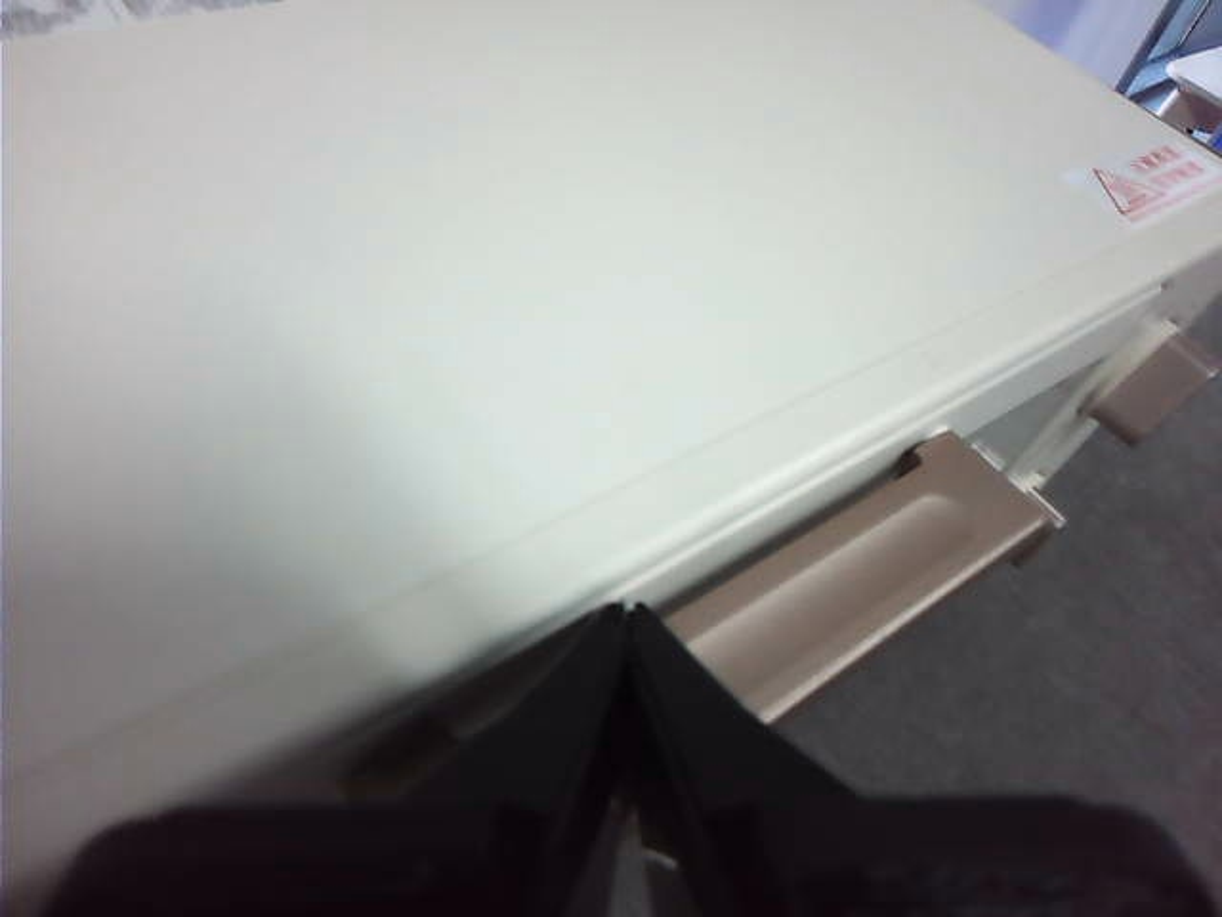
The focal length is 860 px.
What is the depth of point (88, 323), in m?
0.152
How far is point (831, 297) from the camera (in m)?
0.181
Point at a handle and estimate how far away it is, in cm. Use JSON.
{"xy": [791, 619], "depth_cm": 14.7}
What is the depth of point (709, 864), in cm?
7.1
